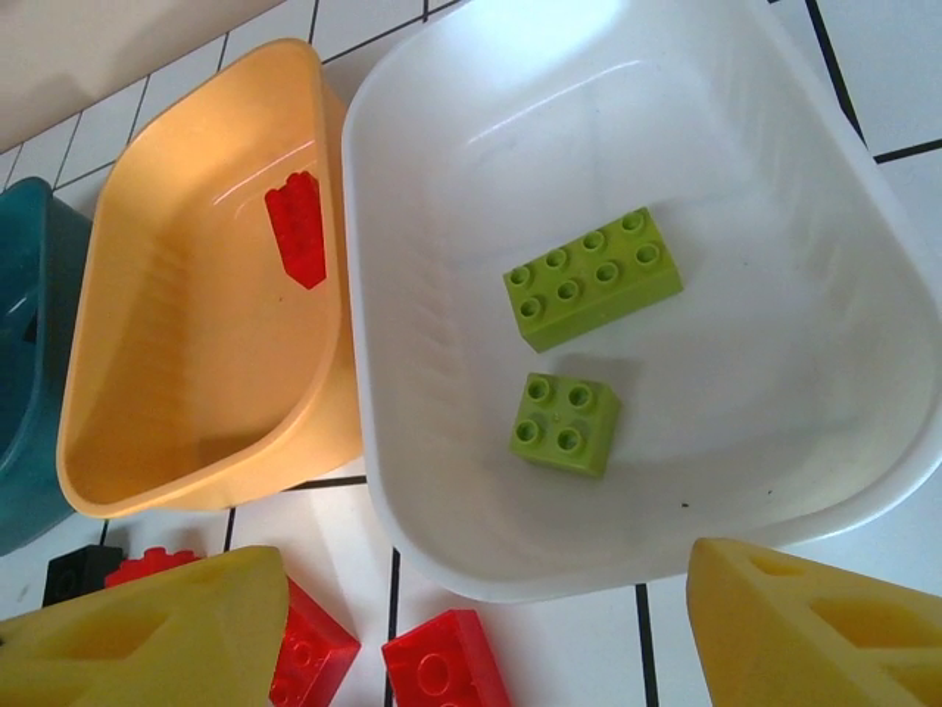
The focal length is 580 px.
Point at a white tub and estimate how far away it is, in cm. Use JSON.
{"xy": [486, 148], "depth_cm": 29.9}
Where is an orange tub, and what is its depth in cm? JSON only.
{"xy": [177, 339], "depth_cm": 34.2}
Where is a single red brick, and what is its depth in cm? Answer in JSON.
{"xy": [298, 229], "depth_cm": 31.4}
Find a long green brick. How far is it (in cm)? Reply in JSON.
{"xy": [593, 277], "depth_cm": 22.1}
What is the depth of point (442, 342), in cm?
25.9
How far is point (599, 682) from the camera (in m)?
0.192
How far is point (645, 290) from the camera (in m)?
0.220
